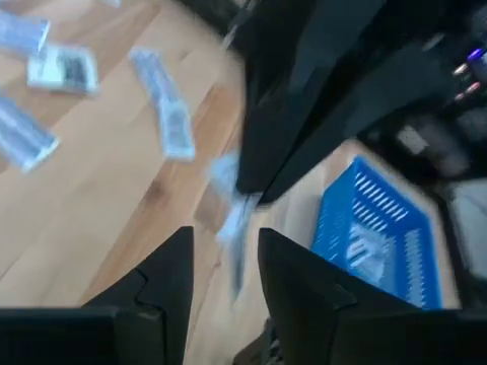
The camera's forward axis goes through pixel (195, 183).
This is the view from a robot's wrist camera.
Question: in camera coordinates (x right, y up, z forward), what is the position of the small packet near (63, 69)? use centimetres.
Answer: [-11.3, 9.8, 28.3]

